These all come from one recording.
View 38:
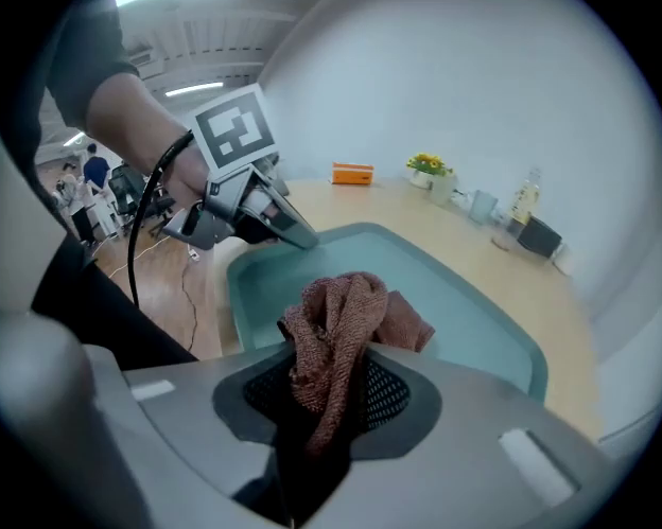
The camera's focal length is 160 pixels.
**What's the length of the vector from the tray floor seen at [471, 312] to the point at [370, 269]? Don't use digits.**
one hundred thirty-eight millimetres

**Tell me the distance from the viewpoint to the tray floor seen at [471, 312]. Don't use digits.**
one hundred fifty-two millimetres

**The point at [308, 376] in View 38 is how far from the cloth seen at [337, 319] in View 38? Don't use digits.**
thirty-six millimetres

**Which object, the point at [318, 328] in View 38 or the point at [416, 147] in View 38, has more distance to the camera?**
the point at [416, 147] in View 38

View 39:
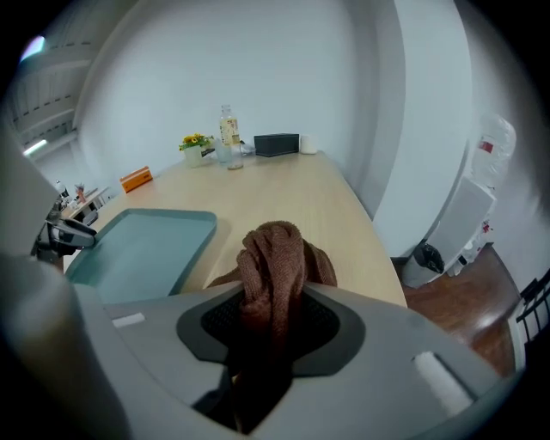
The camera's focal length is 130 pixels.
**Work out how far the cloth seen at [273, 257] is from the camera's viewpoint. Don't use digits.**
eighty-nine millimetres

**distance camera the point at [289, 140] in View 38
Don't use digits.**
two thousand one hundred ninety millimetres

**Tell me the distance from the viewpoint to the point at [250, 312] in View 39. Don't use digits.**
seventy-four millimetres

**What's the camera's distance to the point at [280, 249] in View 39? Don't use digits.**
ninety millimetres

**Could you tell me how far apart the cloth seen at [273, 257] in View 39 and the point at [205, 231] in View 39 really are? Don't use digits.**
one hundred thirty-six millimetres

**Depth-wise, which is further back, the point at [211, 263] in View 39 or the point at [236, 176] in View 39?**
the point at [236, 176] in View 39

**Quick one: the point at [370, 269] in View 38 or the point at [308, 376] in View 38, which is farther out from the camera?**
the point at [370, 269] in View 38

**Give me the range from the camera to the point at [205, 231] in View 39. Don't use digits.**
one hundred seventy-nine millimetres

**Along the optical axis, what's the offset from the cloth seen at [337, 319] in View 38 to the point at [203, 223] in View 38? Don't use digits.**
fifty millimetres

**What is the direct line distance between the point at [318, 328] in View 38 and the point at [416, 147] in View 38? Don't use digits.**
one thousand one hundred twenty-nine millimetres

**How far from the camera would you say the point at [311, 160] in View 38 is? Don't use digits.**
one thousand eight hundred nineteen millimetres

